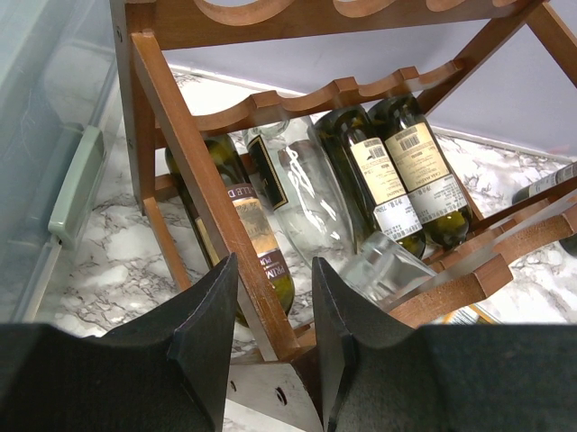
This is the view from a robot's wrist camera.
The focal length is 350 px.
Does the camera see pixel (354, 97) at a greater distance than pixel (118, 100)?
Yes.
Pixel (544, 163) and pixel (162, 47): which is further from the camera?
pixel (544, 163)
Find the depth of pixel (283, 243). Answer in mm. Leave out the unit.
433
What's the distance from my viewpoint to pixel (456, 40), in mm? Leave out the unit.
474
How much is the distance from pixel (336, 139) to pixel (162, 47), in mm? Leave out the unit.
277
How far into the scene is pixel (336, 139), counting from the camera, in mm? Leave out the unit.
440
